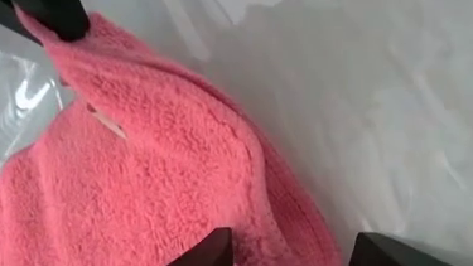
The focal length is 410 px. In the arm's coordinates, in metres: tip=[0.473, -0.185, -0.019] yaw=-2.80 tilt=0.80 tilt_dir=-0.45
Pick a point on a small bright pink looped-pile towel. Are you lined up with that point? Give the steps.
Small bright pink looped-pile towel: at (104, 201)
Where the gripper would land if it went straight down: (303, 250)
Gap right in the picture ≈ -0.082 m
Gap up in the picture ≈ 0.018 m
Picture right, in the arm's axes = (cos(yaw), sin(yaw)) = (cos(-2.80), sin(-2.80)) = (-0.942, -0.335)
Picture up, in the arm's axes = (-sin(yaw), cos(yaw)) = (0.335, -0.942)
Move = gap right × picture right + gap up × picture up = -0.082 × (-0.942, -0.335) + 0.018 × (0.335, -0.942) = (0.083, 0.011) m
Target = tip + move = (0.473, -0.185) + (0.083, 0.011) = (0.556, -0.174) m
Length of the move = √(0.083² + 0.011²) = 0.084 m
Lined up (within 0.02 m)? 0.084 ≥ 0.02, so no
